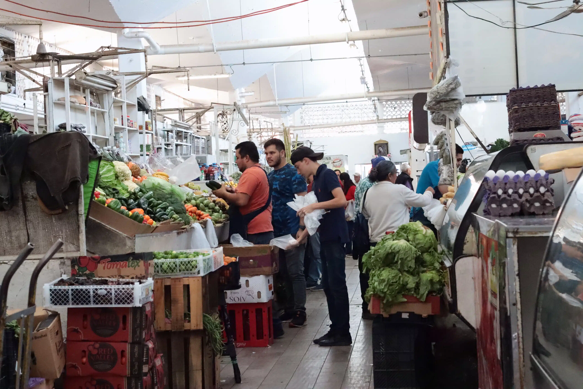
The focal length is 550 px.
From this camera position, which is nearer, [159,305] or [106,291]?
[106,291]

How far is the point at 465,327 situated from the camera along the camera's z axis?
4.38 metres

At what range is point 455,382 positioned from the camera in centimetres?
375

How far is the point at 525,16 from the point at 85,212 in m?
5.14

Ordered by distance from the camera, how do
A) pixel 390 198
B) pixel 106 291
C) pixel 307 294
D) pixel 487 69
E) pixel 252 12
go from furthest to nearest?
pixel 252 12, pixel 307 294, pixel 487 69, pixel 390 198, pixel 106 291

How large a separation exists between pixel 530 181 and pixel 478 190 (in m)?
0.46

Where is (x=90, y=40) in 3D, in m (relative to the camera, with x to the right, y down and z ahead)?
(-5.57, -4.26, 15.27)

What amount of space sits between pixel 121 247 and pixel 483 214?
2794 mm

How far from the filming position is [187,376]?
145 inches

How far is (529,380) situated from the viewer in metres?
1.76

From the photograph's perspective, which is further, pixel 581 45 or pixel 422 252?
pixel 581 45

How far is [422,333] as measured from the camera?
138 inches

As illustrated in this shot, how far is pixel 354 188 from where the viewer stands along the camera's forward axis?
372 inches

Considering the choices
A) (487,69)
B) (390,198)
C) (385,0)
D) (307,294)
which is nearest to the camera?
(390,198)

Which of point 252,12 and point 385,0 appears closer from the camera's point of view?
point 385,0

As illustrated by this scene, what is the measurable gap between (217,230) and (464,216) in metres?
3.76

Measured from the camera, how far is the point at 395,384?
11.5 ft

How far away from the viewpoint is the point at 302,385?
12.8ft

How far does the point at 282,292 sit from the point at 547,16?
4215 millimetres

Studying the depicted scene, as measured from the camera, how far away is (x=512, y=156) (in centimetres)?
319

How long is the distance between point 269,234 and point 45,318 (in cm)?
268

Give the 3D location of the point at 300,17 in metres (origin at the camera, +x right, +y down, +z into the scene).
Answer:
(0.29, -5.54, 17.28)

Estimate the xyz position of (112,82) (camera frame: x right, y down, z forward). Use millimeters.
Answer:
(-3293, -2055, 10141)
